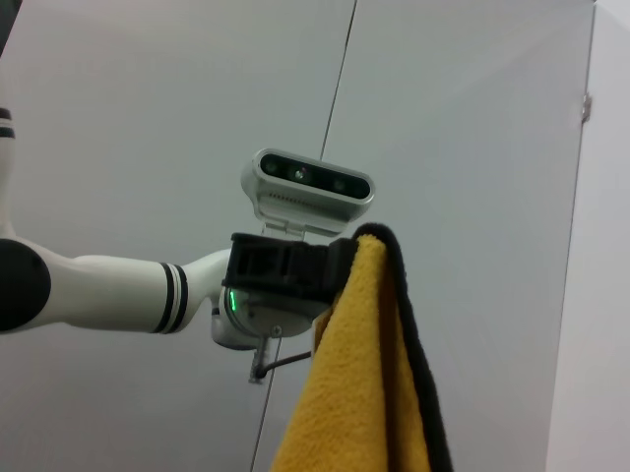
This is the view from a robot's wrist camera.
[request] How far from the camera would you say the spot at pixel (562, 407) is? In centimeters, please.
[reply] 81.0
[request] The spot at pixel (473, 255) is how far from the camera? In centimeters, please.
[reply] 81.6
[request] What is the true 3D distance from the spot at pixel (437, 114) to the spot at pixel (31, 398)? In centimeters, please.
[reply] 60.9
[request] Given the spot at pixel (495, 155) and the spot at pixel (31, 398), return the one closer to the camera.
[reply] spot at pixel (31, 398)
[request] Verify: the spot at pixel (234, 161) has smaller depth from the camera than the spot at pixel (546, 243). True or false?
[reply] True.
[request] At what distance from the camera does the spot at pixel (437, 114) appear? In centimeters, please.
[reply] 82.8
